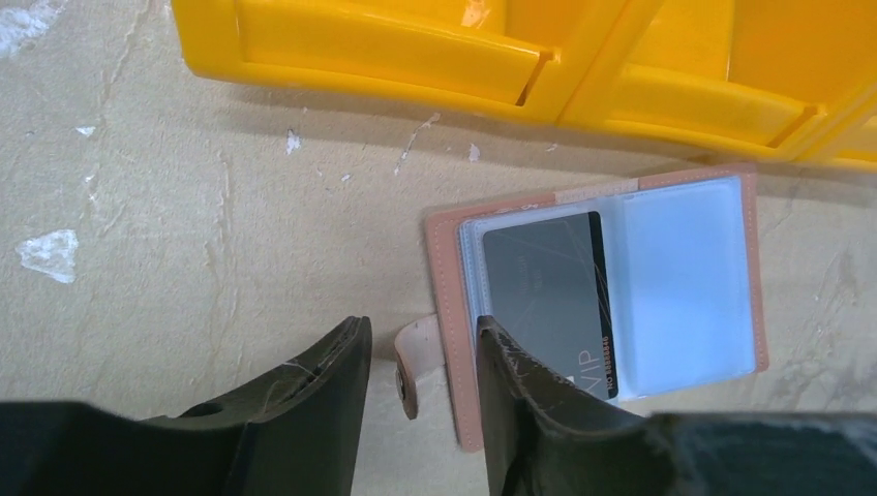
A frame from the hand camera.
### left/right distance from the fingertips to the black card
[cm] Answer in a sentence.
The off-center distance of the black card from the gripper centerline is 5.0 centimetres right.

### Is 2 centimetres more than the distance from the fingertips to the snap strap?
no

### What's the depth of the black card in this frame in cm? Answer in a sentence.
Seen from the camera, the black card lies at a depth of 18.9 centimetres.

